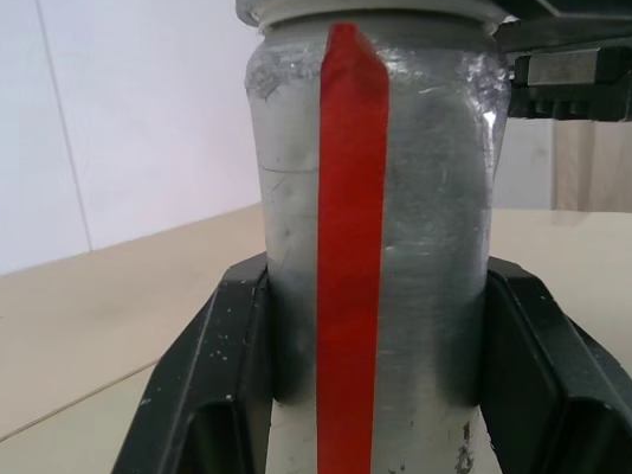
the spot at [404, 68] distance to camera: 62 mm.
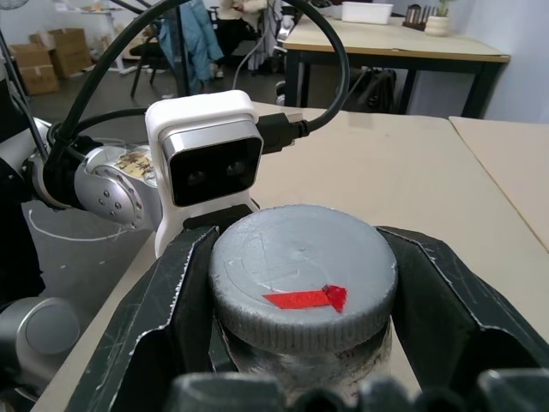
the grey lid located at [300, 258] distance to camera: 82 mm.
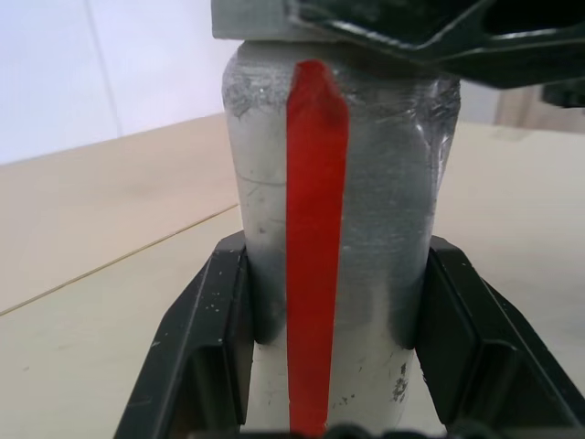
the spot at [345, 345] distance to camera: 74 mm.
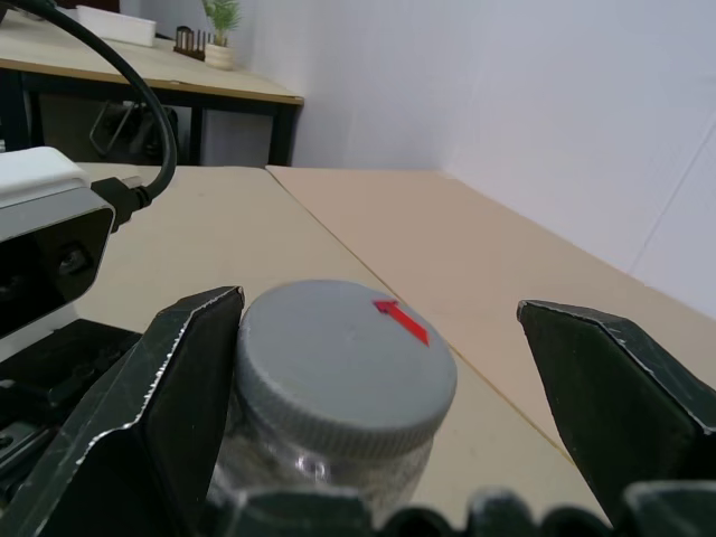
the spot at [391, 393] distance to camera: 82 mm.
